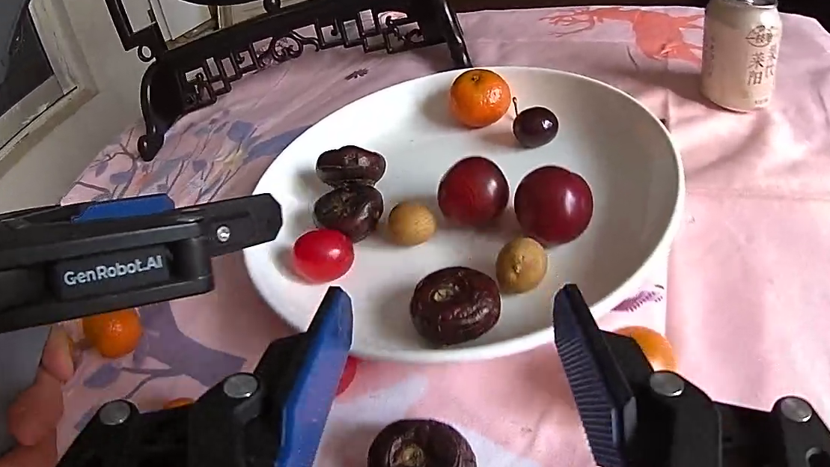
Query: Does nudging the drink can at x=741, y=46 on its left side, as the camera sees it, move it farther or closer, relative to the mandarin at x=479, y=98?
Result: farther
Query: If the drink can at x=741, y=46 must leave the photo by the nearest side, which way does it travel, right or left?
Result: right
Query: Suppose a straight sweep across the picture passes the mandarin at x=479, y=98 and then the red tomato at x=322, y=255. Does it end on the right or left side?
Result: left
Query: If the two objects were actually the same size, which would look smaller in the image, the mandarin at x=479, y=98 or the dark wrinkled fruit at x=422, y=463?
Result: the mandarin
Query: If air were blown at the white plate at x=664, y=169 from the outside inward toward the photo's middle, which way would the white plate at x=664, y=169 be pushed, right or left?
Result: left
